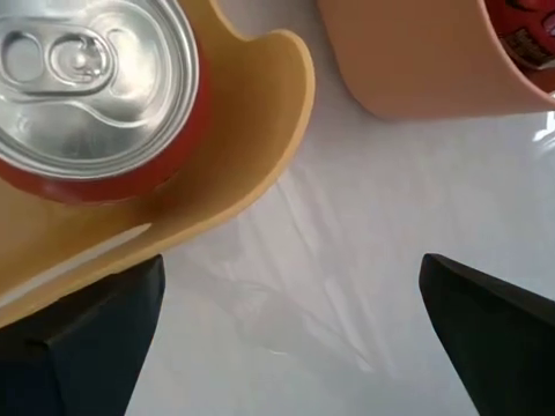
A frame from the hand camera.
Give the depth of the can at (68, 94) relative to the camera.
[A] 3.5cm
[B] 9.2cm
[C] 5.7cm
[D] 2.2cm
B
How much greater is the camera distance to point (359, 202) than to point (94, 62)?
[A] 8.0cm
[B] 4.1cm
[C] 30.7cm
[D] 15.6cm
D
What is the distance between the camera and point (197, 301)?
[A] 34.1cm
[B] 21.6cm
B
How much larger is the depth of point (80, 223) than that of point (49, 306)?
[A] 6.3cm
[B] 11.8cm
B
